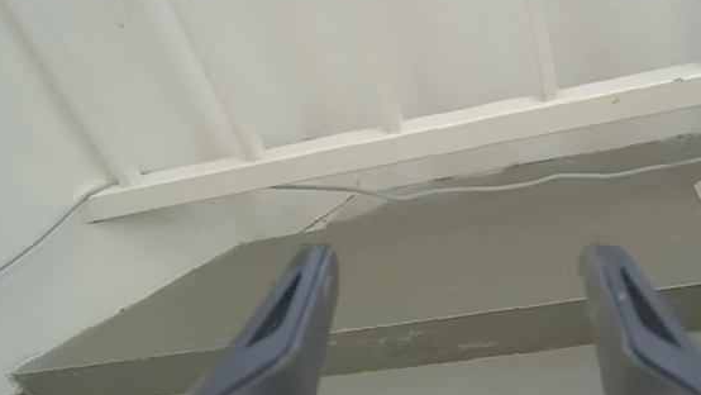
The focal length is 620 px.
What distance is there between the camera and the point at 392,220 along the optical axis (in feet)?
3.080

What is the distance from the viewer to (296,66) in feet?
3.263

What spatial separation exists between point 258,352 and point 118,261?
94.1 centimetres

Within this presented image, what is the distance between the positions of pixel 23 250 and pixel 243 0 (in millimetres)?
462

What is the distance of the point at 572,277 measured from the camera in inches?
27.10

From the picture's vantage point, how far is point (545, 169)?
91.7cm

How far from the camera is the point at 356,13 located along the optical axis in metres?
0.699

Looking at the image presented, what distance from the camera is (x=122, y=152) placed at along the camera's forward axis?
88.7cm

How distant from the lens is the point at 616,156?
0.871 metres

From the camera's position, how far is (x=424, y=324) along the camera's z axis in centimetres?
72.5

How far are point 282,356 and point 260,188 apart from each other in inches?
29.87

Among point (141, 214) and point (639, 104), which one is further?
point (141, 214)

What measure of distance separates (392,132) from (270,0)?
0.328 metres

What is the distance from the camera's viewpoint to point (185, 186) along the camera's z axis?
863mm

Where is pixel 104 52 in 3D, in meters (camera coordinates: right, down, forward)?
(-0.323, -0.191, 0.877)

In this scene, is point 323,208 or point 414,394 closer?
point 414,394

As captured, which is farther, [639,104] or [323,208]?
[323,208]

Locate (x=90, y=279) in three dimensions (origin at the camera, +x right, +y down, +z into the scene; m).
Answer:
(-0.373, 0.120, 0.954)

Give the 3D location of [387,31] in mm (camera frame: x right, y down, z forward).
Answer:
(59, -251, 947)

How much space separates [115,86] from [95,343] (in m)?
0.365

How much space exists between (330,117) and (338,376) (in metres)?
0.429
